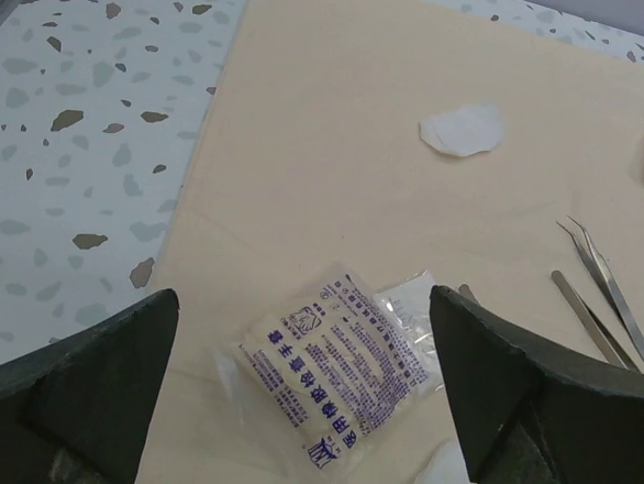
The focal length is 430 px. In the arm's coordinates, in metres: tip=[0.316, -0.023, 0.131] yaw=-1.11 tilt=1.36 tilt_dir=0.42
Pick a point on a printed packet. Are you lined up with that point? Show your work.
Printed packet: at (337, 380)
Going straight down, the gripper lands at: (278, 353)
Gap right in the picture ≈ 0.031 m
Gap up in the picture ≈ -0.013 m
Picture right, in the arm's axes = (cos(yaw), sin(yaw)) = (cos(-1.11), sin(-1.11)) = (0.445, -0.896)
Picture up, in the arm's axes = (-sin(yaw), cos(yaw)) = (0.896, 0.445)
Move = gap right * picture right + gap up * picture up = 0.031 * (0.445, -0.896) + (-0.013) * (0.896, 0.445) = (0.002, -0.034) m
Target = tip + move = (0.316, -0.023) + (0.002, -0.034) = (0.318, -0.057) m
Distance to move = sqrt(0.002^2 + (-0.034)^2) = 0.034 m
Lined up (within 0.02 m)? 0.034 >= 0.02, so no
